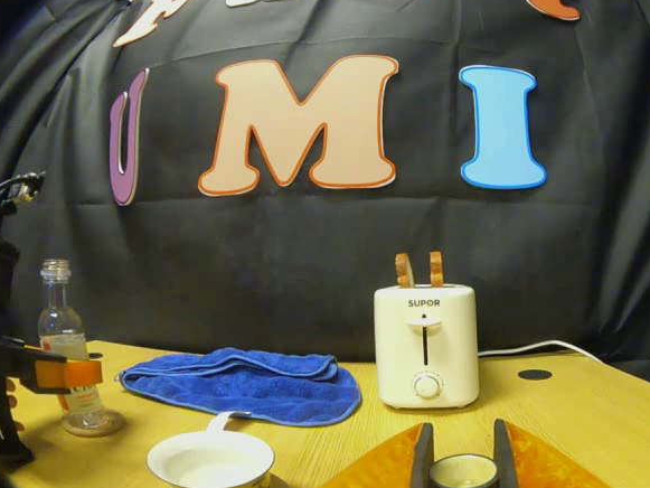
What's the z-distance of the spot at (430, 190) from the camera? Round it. 62 cm
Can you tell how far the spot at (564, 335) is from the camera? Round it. 55 cm
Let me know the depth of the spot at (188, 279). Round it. 71 cm
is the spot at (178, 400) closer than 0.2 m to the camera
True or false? False
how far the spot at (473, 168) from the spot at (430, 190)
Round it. 10 cm
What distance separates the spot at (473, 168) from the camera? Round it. 61 cm
